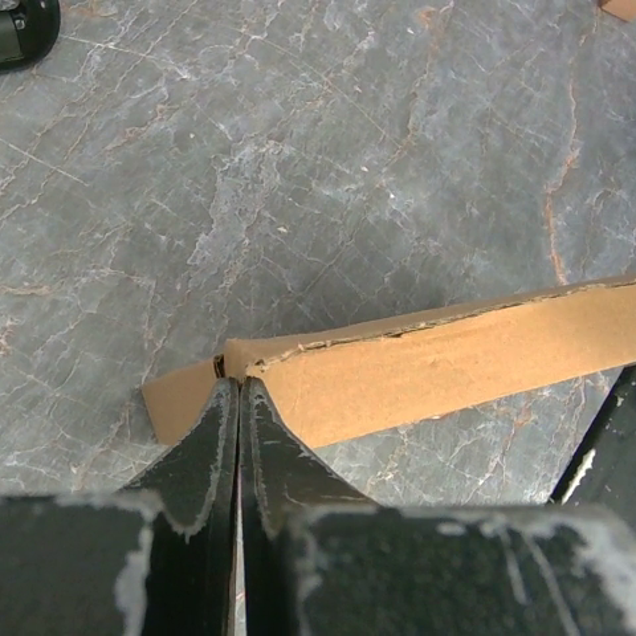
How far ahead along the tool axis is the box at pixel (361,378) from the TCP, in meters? 0.012 meters.
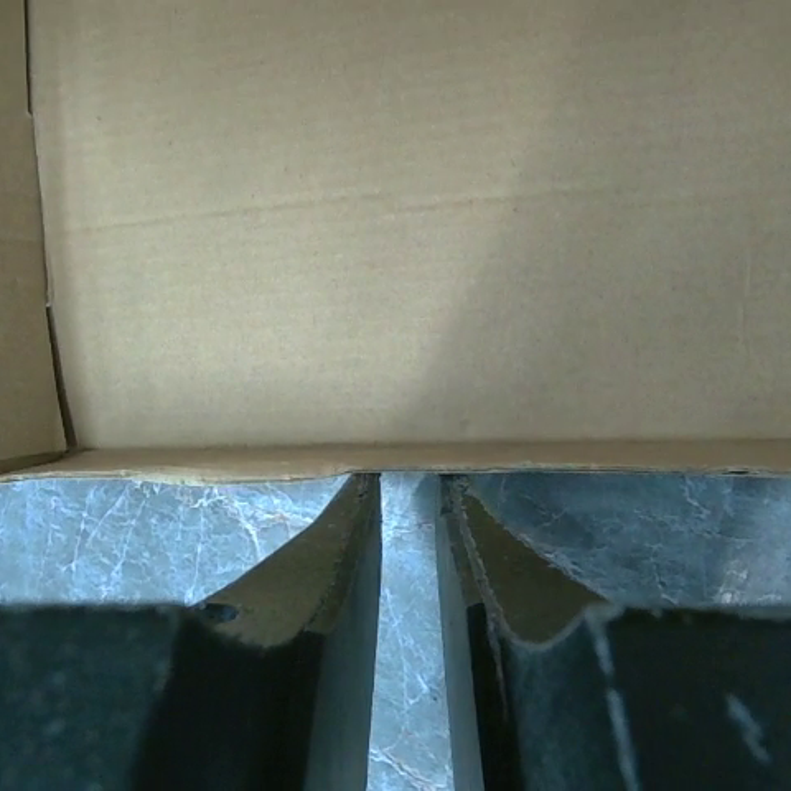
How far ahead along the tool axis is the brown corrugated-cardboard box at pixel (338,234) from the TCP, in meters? 0.055 meters.
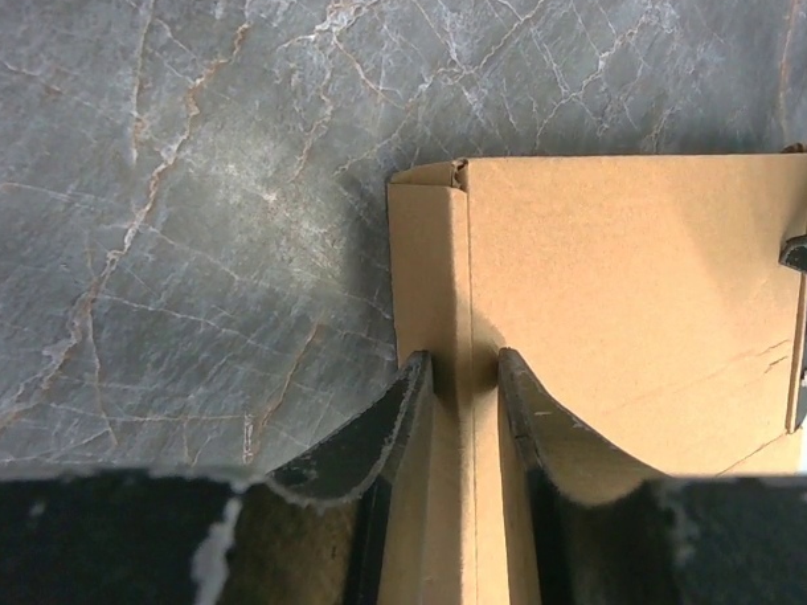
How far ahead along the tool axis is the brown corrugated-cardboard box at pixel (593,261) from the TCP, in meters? 0.031 meters.
